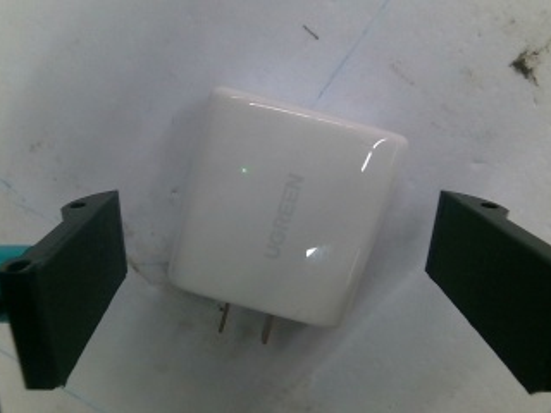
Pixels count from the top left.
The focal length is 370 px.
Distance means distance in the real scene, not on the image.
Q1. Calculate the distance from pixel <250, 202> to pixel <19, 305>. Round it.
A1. 5 cm

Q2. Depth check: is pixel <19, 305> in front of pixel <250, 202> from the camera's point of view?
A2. Yes

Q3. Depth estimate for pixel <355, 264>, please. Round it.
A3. 9 cm

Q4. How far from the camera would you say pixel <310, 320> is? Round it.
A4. 9 cm

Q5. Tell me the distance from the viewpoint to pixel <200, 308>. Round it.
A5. 12 cm

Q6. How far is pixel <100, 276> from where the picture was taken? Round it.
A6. 8 cm

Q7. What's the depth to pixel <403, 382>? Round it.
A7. 13 cm

